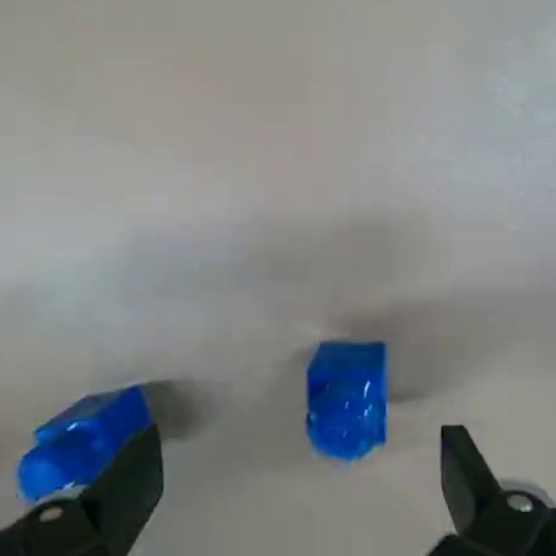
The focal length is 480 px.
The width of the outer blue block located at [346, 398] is 1.3 inches.
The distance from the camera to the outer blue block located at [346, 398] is 7.1 inches.
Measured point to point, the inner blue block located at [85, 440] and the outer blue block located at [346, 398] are 4.5 inches apart.
